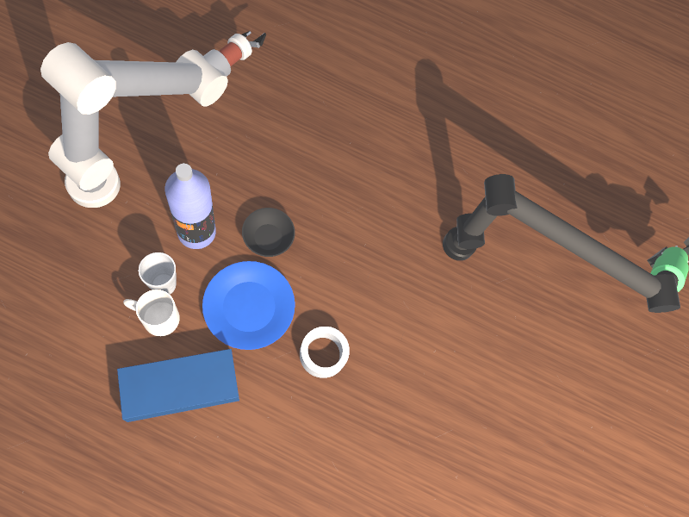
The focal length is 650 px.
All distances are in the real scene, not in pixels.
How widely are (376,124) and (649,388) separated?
3.023 ft

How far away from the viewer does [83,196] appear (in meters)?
1.470

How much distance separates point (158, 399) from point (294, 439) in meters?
0.298

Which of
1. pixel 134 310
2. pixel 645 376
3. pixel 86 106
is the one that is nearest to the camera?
pixel 86 106

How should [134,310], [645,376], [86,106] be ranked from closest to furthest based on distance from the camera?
[86,106] → [134,310] → [645,376]

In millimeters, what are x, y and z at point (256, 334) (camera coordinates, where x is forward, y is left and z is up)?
(1447, 196, -169)

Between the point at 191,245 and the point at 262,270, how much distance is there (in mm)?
170

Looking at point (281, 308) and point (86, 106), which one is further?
point (281, 308)

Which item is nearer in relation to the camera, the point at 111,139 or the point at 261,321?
the point at 261,321

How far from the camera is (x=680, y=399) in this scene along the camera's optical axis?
1540 millimetres

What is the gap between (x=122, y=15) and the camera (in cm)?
168.0

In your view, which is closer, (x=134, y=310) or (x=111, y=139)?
(x=134, y=310)

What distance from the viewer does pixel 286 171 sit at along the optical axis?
5.238ft

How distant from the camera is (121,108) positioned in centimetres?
159.3

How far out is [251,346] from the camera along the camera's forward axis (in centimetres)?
142.5

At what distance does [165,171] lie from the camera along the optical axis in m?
1.554

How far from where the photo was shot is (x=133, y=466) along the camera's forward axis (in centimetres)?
133.1

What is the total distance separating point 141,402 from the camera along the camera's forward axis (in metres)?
1.314

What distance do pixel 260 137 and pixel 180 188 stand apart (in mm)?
417

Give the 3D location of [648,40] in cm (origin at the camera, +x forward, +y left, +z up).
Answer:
(189.1, -88.4, 63.1)

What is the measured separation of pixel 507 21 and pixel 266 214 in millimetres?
916

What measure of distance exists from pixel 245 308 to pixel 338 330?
0.218 metres

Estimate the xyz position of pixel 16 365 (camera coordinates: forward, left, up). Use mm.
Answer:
(1365, 687, -225)
